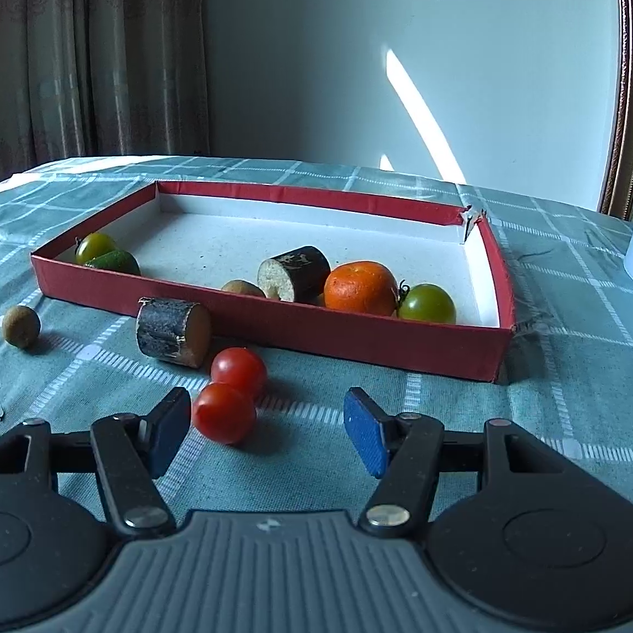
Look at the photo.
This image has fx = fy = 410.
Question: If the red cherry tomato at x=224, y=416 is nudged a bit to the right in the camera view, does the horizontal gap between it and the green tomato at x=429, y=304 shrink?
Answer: Yes.

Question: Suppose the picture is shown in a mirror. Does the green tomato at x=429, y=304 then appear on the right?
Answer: No.

